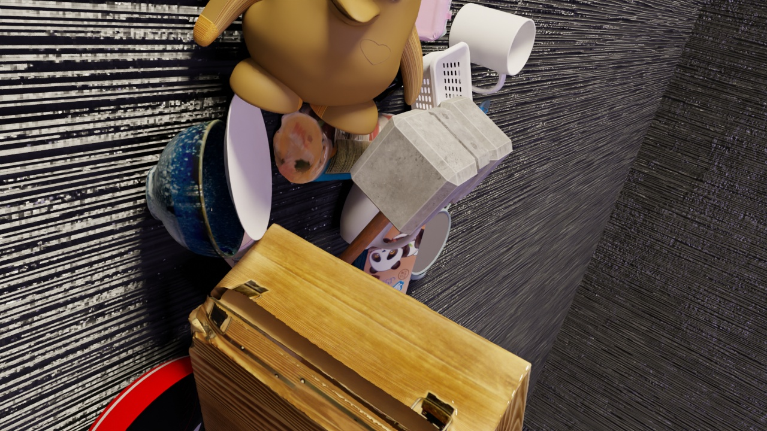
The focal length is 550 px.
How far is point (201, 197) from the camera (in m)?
0.424
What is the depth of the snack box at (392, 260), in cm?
80.2
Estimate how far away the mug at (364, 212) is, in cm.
69.7
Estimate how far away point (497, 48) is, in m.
0.714
